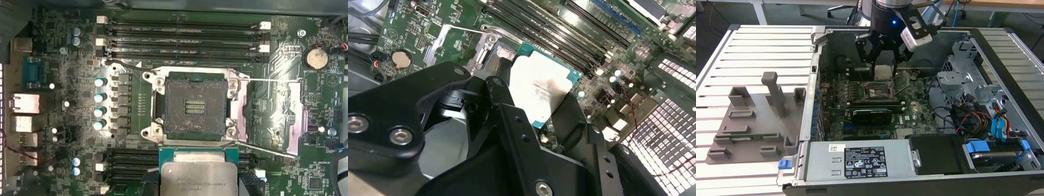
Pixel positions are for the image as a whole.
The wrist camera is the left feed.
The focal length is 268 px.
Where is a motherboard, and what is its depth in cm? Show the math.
Pixel: (286, 73)
Opposite edges: (34, 113), (340, 119)
Size in pixels = √((340 - 34)² + (119 - 113)²) = 306 px
Actual size ≈ 28.6 cm
Distance from the camera = focal length · actual size / size in pixels = 268 · 28.6 / 306 = 25.0 cm
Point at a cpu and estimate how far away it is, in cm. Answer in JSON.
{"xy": [199, 192], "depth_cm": 14.4}
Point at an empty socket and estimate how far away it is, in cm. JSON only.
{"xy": [193, 107], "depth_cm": 25.8}
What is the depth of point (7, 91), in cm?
22.9
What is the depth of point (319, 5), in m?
0.225
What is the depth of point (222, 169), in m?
0.143
